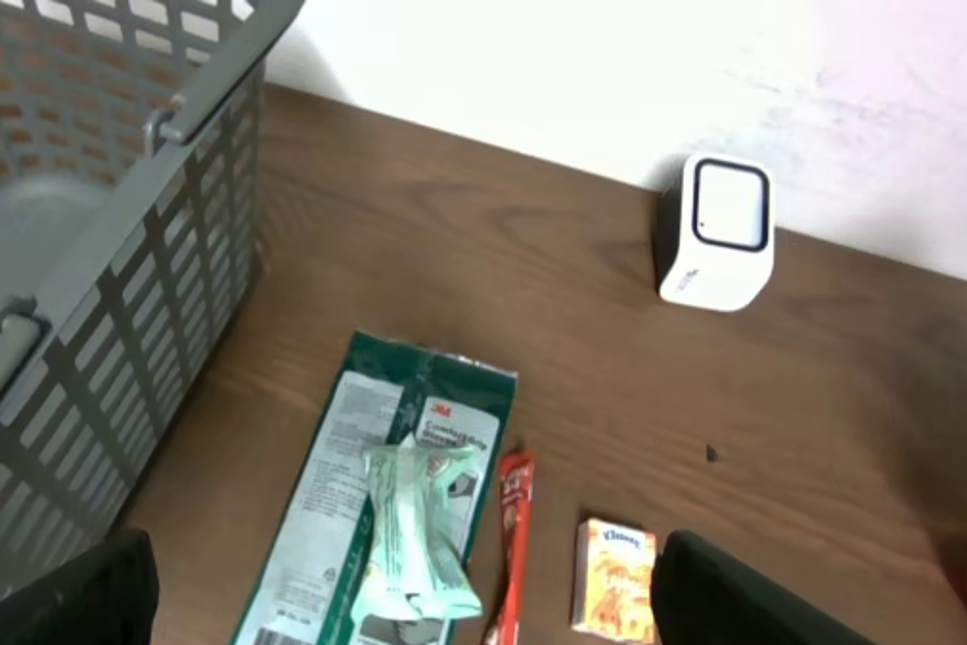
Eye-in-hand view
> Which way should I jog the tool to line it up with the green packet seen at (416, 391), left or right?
right
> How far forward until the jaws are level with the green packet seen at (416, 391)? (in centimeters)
roughly 35.8 centimeters
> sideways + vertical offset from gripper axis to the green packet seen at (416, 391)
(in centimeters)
1.3 centimeters to the right, then 17.9 centimeters down
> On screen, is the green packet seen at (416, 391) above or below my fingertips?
above
